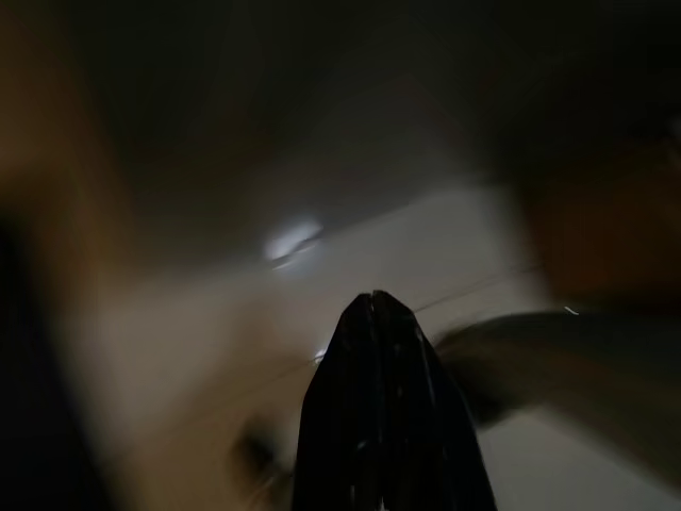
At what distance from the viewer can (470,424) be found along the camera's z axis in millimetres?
74

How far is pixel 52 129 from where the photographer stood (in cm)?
78.9

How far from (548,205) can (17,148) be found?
41.69 inches

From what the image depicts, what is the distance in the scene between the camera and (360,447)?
70 mm

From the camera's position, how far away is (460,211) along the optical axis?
2.973ft

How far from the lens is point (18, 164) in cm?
79.7

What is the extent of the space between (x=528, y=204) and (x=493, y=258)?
13.6 centimetres

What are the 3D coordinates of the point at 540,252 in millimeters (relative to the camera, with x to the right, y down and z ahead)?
(429, -9, 913)

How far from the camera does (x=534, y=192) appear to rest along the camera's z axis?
895 millimetres

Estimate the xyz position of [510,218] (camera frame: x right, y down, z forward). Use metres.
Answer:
(0.368, -0.084, 0.924)

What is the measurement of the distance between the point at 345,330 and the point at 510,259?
2.982ft

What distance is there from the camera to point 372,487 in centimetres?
6.7

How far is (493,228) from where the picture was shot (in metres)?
0.923

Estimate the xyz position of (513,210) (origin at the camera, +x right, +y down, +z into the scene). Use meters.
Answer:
(0.374, -0.102, 0.921)

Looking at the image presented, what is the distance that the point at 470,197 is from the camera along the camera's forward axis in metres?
0.911
